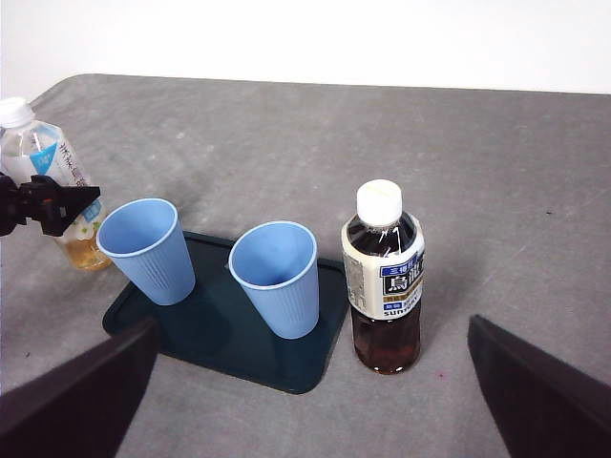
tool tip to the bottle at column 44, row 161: 0.436 m.
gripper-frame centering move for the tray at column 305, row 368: Left 0.008 m; down 0.213 m.
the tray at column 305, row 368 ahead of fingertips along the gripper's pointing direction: 0.243 m.
